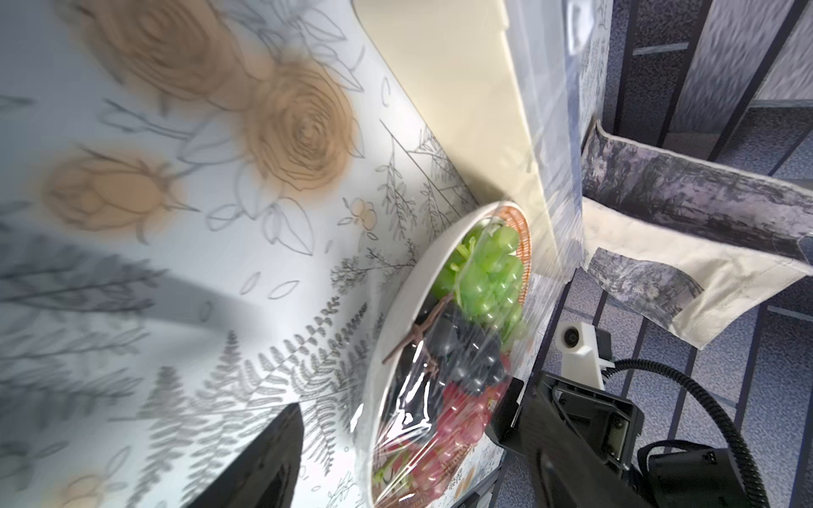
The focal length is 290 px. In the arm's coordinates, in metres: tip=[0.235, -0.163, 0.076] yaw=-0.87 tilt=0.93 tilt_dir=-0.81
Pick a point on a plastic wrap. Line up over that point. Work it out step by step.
Plastic wrap: pixel (475, 300)
Spot straight below the gripper: (304, 338)
Gap right in the image ≈ 0.088 m
Gap up in the image ≈ -0.010 m, ignoring height (the point only appears above the landing spot because of the viewpoint)
Image right, in the arm's axes = (cos(yaw), sin(yaw)) = (cos(-0.87), sin(-0.87)) = (0.645, -0.764)
Image up, in the arm's axes = (-sin(yaw), cos(yaw)) = (0.764, 0.645)
Move = gap right * image right + gap up * image up = 0.088 * (0.645, -0.764) + (-0.010) * (0.764, 0.645) = (0.049, -0.074) m
Goal = tip + move = (0.235, -0.163) + (0.049, -0.074) = (0.284, -0.237) m
Length of the move = sqrt(0.049^2 + (-0.074)^2) = 0.089 m
Lined up already (within 0.02 m)? 0.089 >= 0.02, so no
